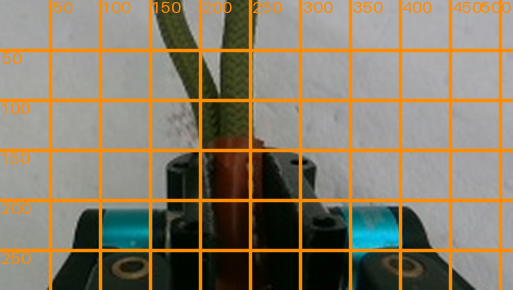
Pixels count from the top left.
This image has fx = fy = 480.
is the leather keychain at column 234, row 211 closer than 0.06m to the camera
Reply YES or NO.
NO

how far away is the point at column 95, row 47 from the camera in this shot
That's 0.185m.

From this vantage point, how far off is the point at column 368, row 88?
0.178m.

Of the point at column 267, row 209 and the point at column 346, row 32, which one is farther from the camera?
The point at column 346, row 32 is more distant.

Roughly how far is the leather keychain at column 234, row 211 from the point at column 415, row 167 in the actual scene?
Best guess: 0.089m.

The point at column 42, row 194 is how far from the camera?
Around 0.166m.

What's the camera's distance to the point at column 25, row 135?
Maybe 0.173m.

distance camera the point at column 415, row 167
Around 0.168m.

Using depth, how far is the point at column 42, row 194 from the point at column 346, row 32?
They're about 0.127m apart.

